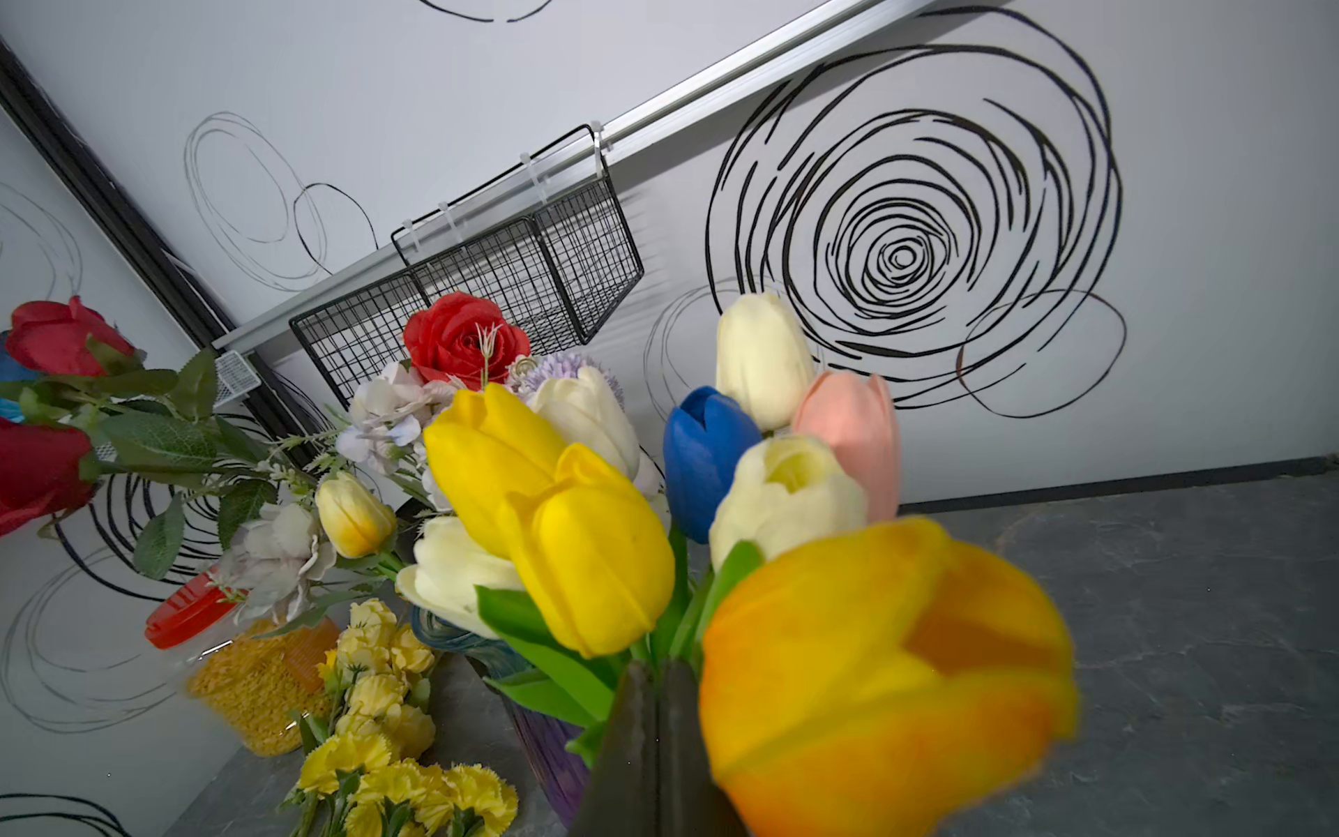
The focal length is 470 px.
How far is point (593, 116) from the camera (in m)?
0.42
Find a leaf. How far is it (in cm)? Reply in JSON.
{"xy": [160, 538], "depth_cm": 24.1}
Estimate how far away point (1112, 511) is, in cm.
40.6
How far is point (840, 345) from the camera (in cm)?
47.2
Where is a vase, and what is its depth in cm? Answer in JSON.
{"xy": [560, 768], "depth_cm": 31.9}
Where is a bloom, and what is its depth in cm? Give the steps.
Position in the image: (708, 428)
Edge pixels: (670, 511), (731, 398)
Size in the image = sqrt((731 - 670)**2 + (511 - 398)**2) = 128 px
True size ~ 3.8 cm
Depth = focal length * true size / size in the image = 470 * 3.8 / 128 = 14.0 cm
